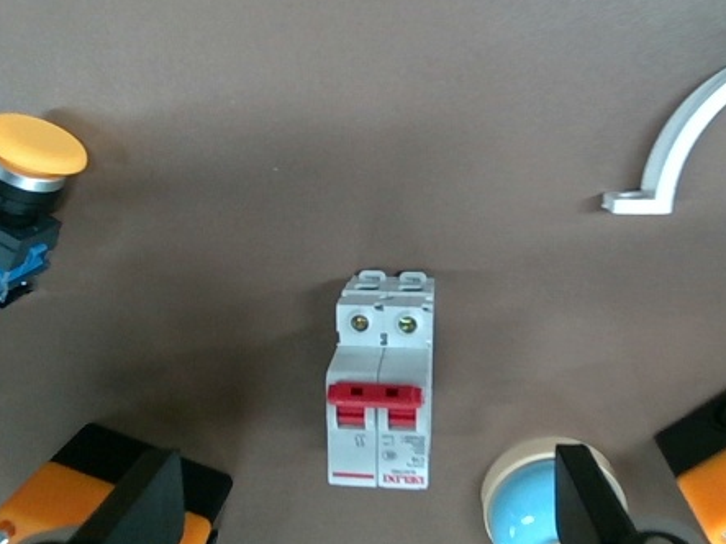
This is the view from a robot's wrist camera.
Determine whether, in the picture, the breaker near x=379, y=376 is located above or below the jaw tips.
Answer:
above
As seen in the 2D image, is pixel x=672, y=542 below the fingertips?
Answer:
yes
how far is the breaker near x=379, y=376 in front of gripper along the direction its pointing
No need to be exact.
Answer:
5 cm
